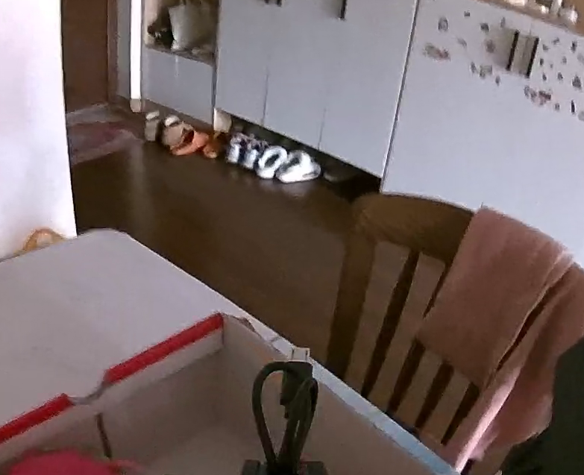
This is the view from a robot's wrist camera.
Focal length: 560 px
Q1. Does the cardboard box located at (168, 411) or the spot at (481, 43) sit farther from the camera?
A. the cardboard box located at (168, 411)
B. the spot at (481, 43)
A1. B

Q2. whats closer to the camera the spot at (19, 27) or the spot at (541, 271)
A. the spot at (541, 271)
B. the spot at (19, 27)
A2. A

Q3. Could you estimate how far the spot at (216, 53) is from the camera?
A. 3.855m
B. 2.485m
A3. B

